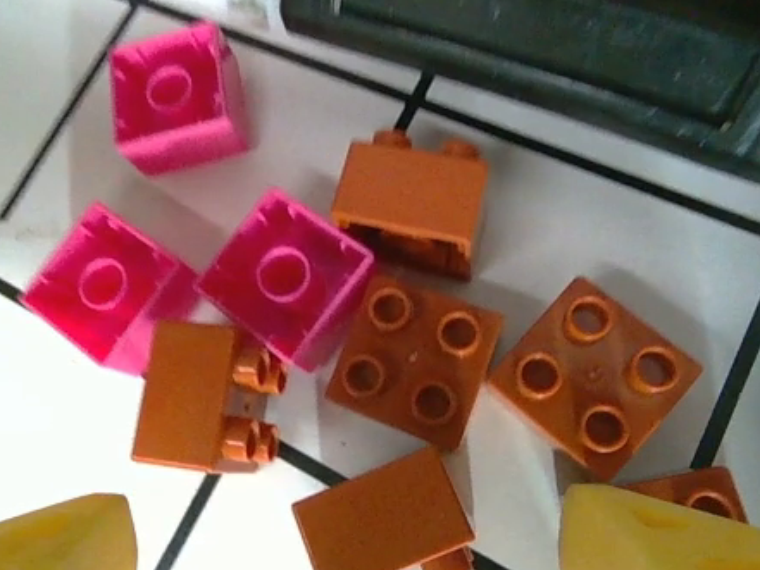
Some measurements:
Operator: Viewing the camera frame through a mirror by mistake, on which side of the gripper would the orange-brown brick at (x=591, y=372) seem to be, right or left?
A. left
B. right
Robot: A
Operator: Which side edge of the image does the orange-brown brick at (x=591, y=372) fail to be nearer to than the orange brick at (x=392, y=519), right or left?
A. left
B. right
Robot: A
